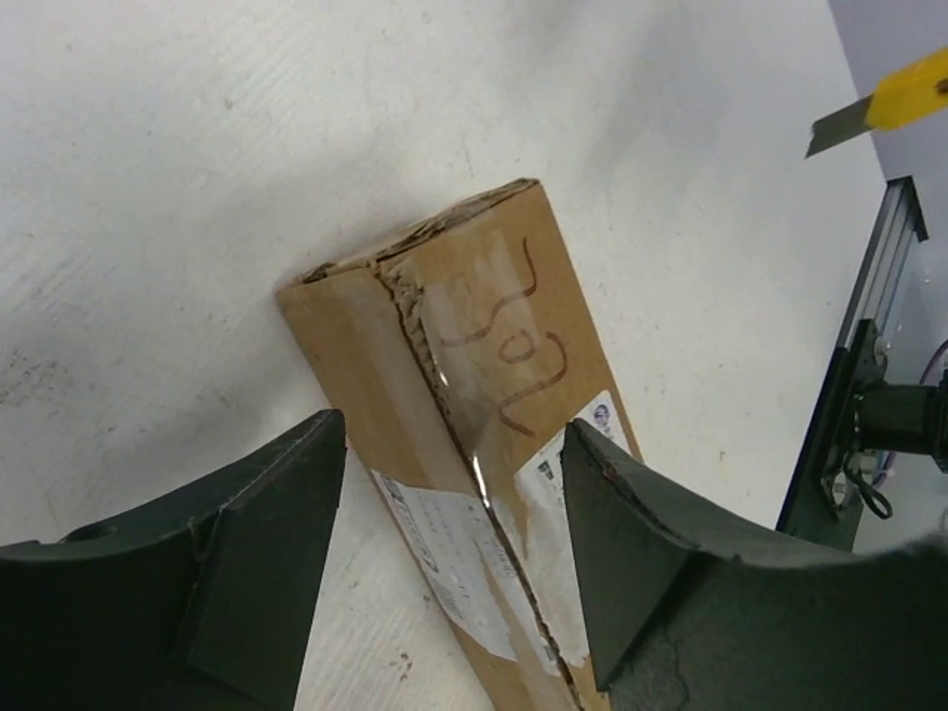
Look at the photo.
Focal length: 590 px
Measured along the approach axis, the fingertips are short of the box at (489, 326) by 3.4 cm.
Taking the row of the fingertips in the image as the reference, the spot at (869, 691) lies below it.
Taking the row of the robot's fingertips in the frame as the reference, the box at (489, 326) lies above it.
